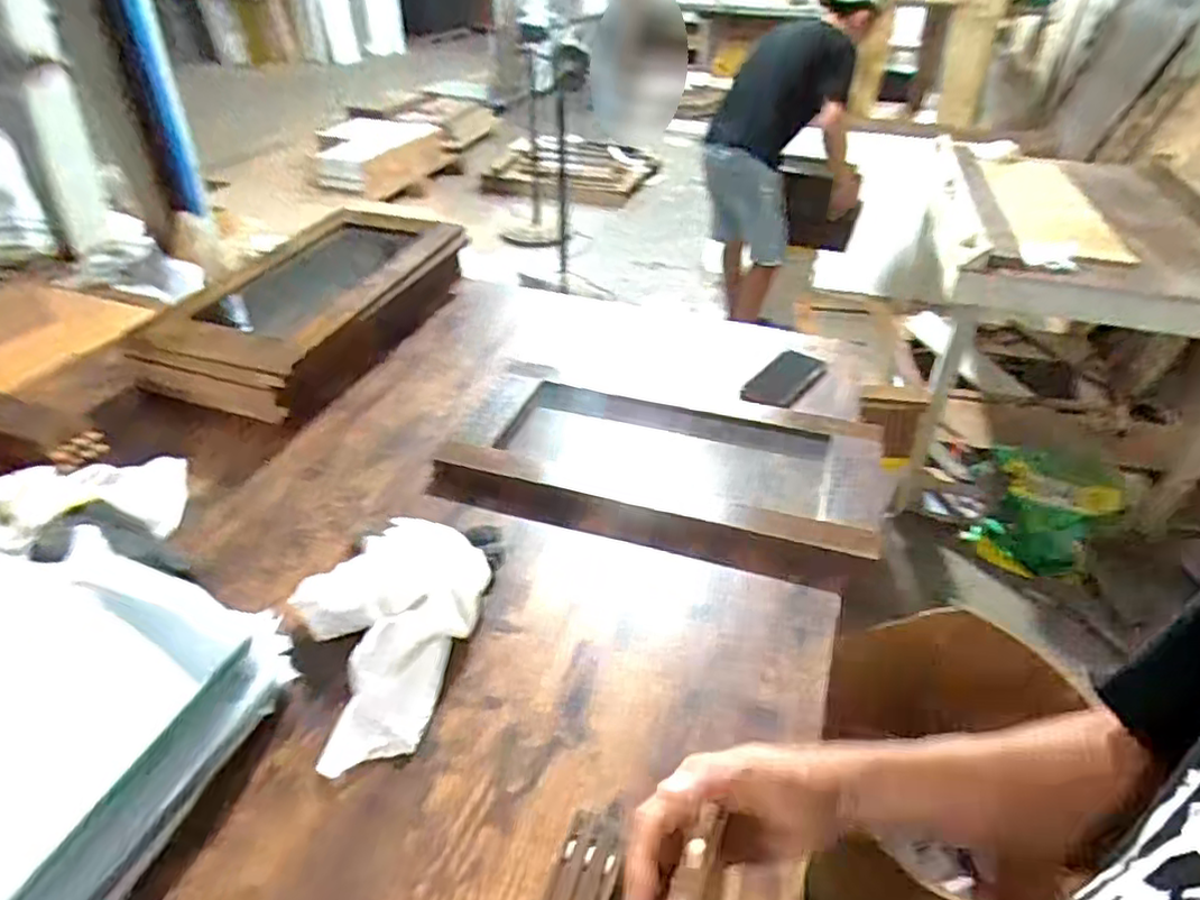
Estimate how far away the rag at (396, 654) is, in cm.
71.8
